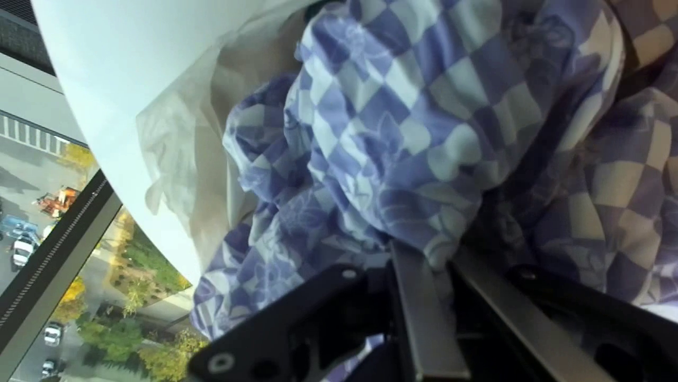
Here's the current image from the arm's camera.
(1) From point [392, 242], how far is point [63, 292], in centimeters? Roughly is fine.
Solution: 104 cm.
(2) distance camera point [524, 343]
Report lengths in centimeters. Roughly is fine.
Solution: 8 cm.
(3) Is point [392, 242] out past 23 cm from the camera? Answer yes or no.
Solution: No.
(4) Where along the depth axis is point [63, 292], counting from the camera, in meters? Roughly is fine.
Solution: 0.90 m.
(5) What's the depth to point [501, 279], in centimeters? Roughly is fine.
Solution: 11 cm.
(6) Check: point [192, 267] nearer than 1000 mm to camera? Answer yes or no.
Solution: Yes.
